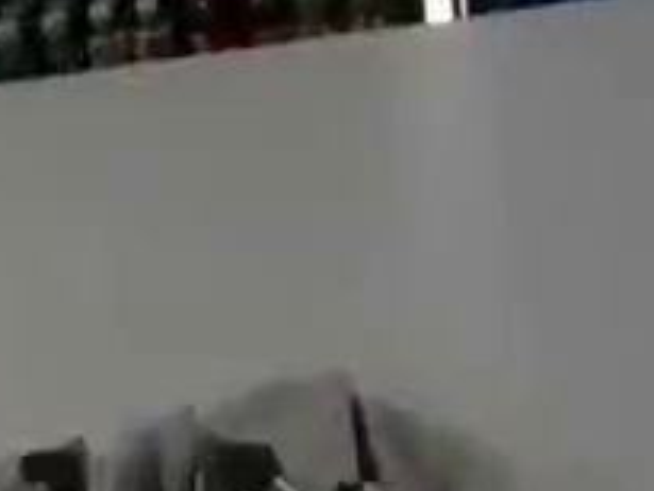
Operator: Is the spot at (177, 285) in excess of 70 centimetres from the lens? Write 1 for yes and 0 for no.
Robot: 0
Operator: Is the spot at (403, 444) in excess of 70 centimetres from the lens? Write 1 for yes and 0 for no.
Robot: 0
Operator: Is the spot at (180, 176) in excess of 100 centimetres from the lens? Write 1 for yes and 0 for no.
Robot: 0
Operator: Is the spot at (288, 71) in excess of 30 centimetres from the lens? Write 1 for yes and 0 for no.
Robot: 1
Operator: Is the spot at (464, 221) in excess of 22 centimetres from the lens? Write 1 for yes and 0 for no.
Robot: 1
Operator: Is the spot at (43, 109) in excess of 30 centimetres from the lens? Write 1 for yes and 0 for no.
Robot: 1
Operator: Estimate depth: the spot at (186, 212). Use a full sentence.
Robot: The distance between the lens and the spot at (186, 212) is 50.6 centimetres.
Operator: Estimate the distance that separates the spot at (180, 176) and the spot at (186, 212). Use a full sentence.
Robot: The 3D distance between the spot at (180, 176) and the spot at (186, 212) comes to 3.5 centimetres.
